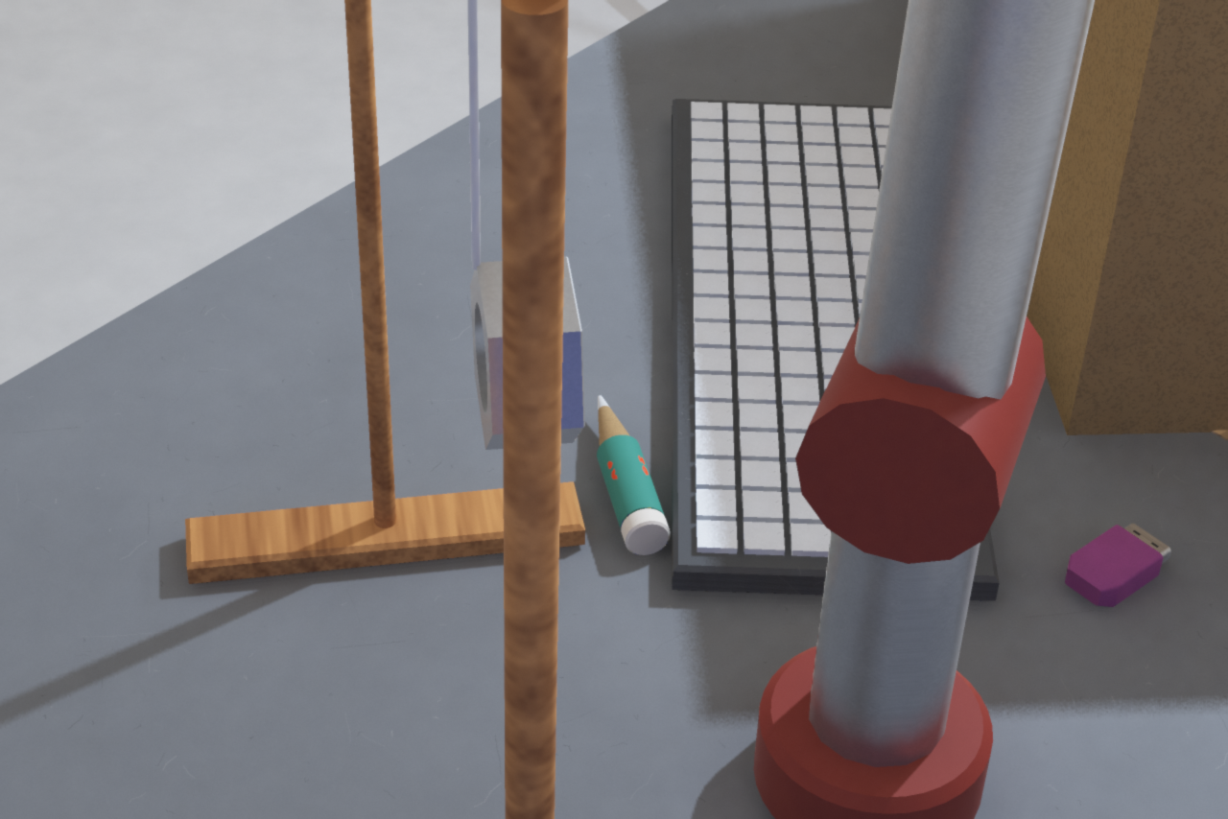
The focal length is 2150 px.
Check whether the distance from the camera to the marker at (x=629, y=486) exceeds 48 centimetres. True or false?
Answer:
true
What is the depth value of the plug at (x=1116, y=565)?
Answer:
around 86.7 centimetres
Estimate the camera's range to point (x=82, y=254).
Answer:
around 205.5 centimetres
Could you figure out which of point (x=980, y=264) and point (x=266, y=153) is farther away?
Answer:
point (x=266, y=153)
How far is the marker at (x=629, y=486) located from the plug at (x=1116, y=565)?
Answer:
around 19.9 centimetres
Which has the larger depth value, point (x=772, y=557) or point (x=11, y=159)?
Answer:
point (x=11, y=159)
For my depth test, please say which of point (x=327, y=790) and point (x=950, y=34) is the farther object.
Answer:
point (x=327, y=790)
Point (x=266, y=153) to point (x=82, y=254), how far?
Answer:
around 23.8 centimetres
